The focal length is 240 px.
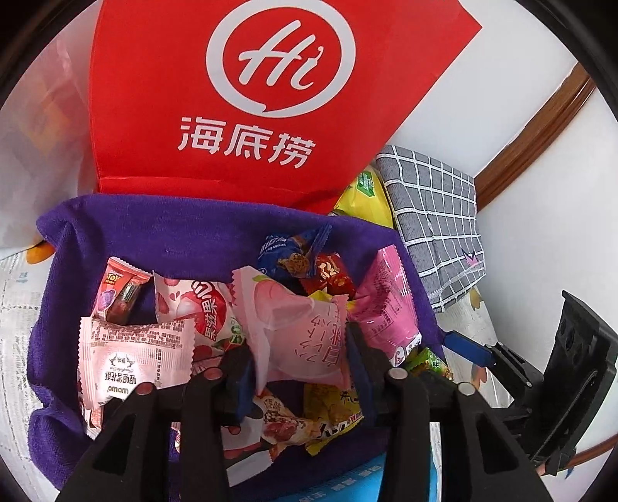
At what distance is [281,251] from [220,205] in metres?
0.061

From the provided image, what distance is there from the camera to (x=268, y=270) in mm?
184

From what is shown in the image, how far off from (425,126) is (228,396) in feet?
1.347

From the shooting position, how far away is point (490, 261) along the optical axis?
0.481m

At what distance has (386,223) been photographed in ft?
0.886

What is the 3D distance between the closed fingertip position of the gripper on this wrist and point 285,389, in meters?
0.055

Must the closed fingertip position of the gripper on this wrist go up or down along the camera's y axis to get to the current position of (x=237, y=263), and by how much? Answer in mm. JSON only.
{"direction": "up", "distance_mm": 39}

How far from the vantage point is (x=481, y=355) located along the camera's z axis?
167 millimetres

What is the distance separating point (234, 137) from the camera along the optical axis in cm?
13.5

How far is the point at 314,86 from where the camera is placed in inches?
4.44

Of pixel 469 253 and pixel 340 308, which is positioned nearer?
pixel 340 308

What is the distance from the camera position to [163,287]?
0.138 meters

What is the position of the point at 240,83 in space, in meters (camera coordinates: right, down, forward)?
(-0.036, -0.105, 0.101)

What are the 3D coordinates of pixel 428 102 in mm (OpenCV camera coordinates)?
(183, -244, 249)

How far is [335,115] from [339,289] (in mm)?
136

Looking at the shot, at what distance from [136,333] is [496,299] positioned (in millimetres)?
697

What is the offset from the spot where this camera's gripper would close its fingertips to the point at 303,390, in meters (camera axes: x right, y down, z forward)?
(-0.001, 0.052, 0.022)

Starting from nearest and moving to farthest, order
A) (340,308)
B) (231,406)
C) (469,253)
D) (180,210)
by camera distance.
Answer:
(231,406) < (340,308) < (180,210) < (469,253)

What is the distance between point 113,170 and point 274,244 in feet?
0.472

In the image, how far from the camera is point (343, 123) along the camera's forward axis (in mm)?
144

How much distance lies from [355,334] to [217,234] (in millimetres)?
136

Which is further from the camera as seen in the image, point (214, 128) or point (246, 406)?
point (214, 128)

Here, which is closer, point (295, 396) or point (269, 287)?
point (269, 287)

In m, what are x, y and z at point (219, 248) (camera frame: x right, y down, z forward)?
(-0.069, -0.016, 0.185)

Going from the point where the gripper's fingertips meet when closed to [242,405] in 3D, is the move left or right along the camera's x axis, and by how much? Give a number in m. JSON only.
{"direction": "left", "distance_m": 0.019}

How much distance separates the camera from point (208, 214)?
6.76 inches

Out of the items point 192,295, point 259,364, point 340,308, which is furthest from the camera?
point 192,295
